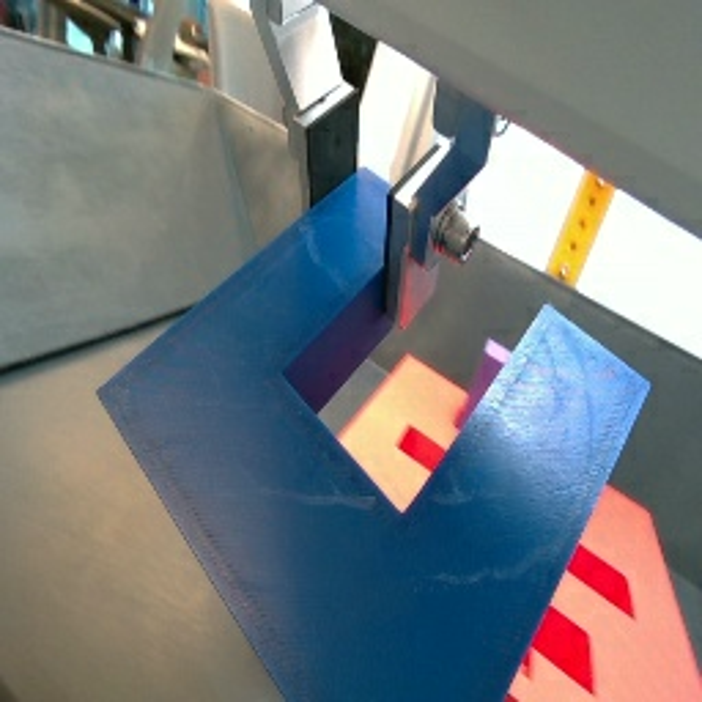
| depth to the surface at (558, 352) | 11 cm. |
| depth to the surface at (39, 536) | 23 cm. |
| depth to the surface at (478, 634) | 8 cm. |
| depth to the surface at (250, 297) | 12 cm. |
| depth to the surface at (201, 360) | 11 cm. |
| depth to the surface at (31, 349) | 31 cm. |
